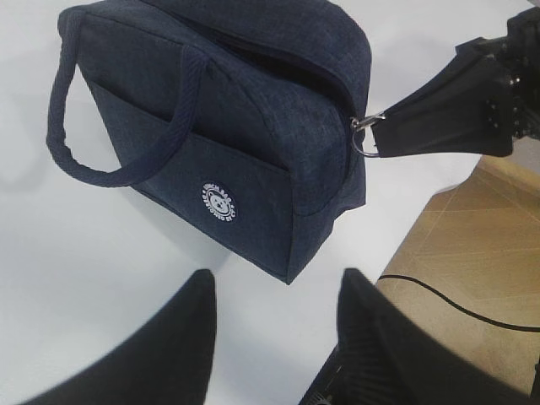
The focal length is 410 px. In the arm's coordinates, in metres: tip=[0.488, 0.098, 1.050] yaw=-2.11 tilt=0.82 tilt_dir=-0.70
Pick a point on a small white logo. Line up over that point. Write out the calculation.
Small white logo: pixel (219, 202)
Spot straight below the gripper: (218, 362)
Error right in the picture ≈ -0.014 m
Error up in the picture ≈ 0.093 m
Picture right, in the arm's axes = (cos(yaw), sin(yaw)) = (cos(-2.11), sin(-2.11)) = (-0.513, -0.858)
Picture up, in the arm's axes = (-sin(yaw), cos(yaw)) = (0.858, -0.513)
Move = error right * picture right + error up * picture up = -0.014 * (-0.513, -0.858) + 0.093 * (0.858, -0.513) = (0.087, -0.036) m
Target = tip + move = (0.488, 0.098) + (0.087, -0.036) = (0.575, 0.062) m
Length of the move = sqrt(0.087^2 + (-0.036)^2) = 0.094 m
Lined up before moving (within 0.02 m)? 0.094 >= 0.02, so no
